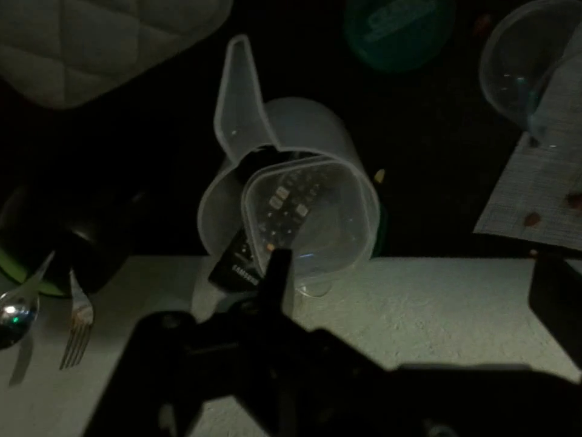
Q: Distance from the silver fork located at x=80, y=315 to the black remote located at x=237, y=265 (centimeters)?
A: A string stretched from the black remote located at x=237, y=265 to the silver fork located at x=80, y=315 would measure 15.8 cm.
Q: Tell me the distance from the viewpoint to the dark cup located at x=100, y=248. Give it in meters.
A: The estimated depth of the dark cup located at x=100, y=248 from the camera is 0.364 m.
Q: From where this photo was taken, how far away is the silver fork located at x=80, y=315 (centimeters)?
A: The silver fork located at x=80, y=315 has a depth from the camera of 38.8 cm.
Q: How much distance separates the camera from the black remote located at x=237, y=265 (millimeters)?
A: From the lens, the black remote located at x=237, y=265 is about 327 mm away.
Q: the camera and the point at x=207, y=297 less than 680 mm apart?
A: Yes
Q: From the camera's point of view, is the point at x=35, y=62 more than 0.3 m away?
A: Yes
